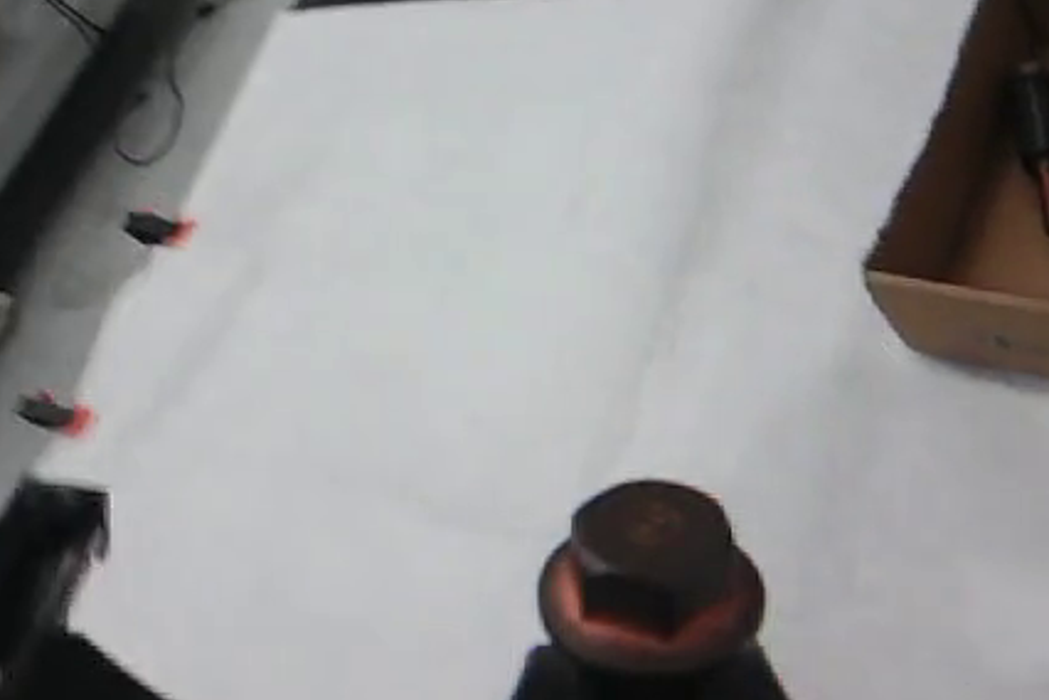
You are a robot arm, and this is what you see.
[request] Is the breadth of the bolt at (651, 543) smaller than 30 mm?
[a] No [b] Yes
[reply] b
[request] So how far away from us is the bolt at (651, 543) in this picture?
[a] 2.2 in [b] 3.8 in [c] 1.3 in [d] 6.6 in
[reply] b
